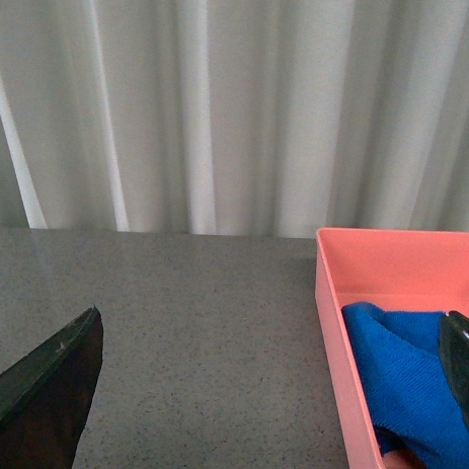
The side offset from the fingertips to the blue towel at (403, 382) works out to 14 cm right.
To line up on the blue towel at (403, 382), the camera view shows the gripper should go down.
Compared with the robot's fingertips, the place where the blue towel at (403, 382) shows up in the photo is lower.
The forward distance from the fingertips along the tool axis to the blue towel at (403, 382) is 15 cm.
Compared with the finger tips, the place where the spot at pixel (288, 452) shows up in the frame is lower.
